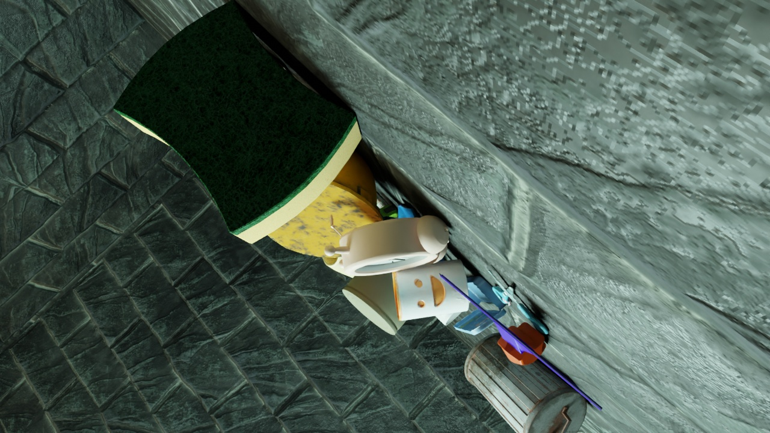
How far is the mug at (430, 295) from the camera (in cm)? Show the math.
Edge pixels: (393, 292), (468, 292)
Physical span across the view ~ 11.2 cm
Apparent span = 468 - 393 = 75 px
Focal length ~ 550 px
Depth = focal length * physical span / apparent span = 550 * 11.2 / 75 = 82.1 cm
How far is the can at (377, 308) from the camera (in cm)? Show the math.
Edge pixels: (352, 278), (404, 323)
Physical span across the view ~ 12.4 cm
Apparent span = sqrt((404 - 352)**2 + (323 - 278)**2) = 69 px
Depth = focal length * physical span / apparent span = 550 * 12.4 / 69 = 98.8 cm
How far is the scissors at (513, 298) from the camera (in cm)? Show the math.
Edge pixels: (488, 270), (549, 332)
Physical span across the view ~ 11.4 cm
Apparent span = sqrt((549 - 488)**2 + (332 - 270)**2) = 87 px
Depth = focal length * physical span / apparent span = 550 * 11.4 / 87 = 72.1 cm
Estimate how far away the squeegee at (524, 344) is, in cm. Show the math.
Edge pixels: (440, 275), (601, 409)
Physical span across the view ~ 28.7 cm
Apparent span = sqrt((601 - 440)**2 + (409 - 275)**2) = 209 px
Depth = focal length * physical span / apparent span = 550 * 28.7 / 209 = 75.5 cm
